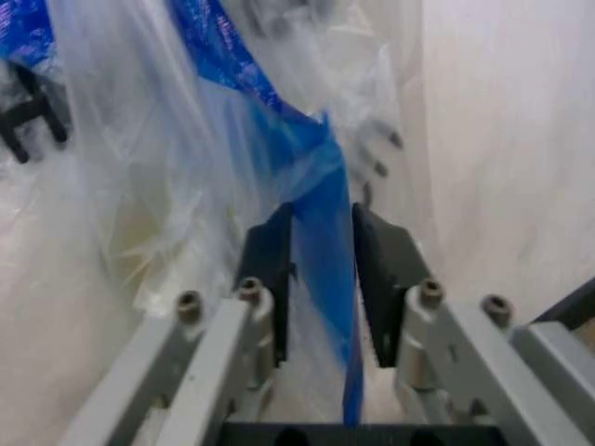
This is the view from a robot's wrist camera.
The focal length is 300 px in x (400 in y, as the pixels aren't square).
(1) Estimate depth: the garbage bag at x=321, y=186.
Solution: approximately 13.7 cm
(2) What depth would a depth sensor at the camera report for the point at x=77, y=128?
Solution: approximately 15.4 cm
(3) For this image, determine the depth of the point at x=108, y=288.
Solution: approximately 17.2 cm
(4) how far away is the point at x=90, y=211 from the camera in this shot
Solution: approximately 16.3 cm
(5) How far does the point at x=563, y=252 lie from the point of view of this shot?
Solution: approximately 40.2 cm
